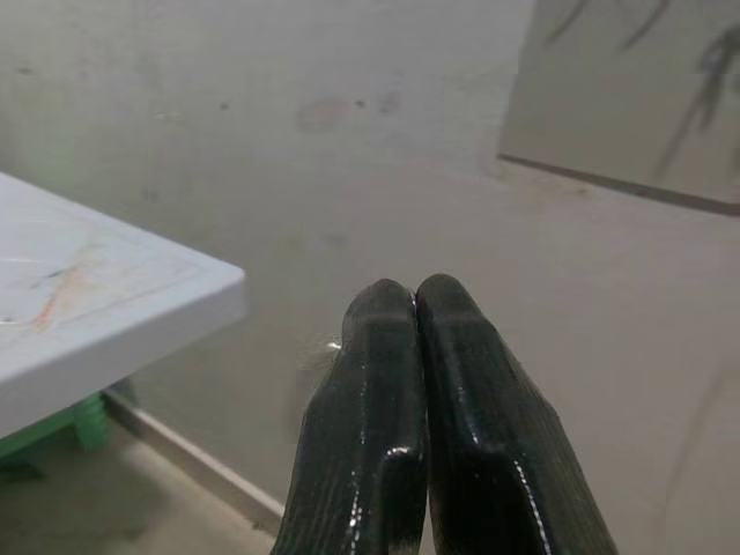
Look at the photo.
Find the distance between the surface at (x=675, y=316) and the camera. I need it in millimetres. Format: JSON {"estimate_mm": 445}
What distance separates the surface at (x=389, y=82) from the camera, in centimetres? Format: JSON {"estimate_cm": 52.1}
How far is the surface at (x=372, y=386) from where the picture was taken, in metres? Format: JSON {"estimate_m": 0.063}
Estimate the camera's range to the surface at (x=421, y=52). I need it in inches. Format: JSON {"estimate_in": 19.3}
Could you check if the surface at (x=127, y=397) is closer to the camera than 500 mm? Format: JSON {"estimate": false}
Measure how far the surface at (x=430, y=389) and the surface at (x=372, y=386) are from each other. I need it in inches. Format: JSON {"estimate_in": 0.4}
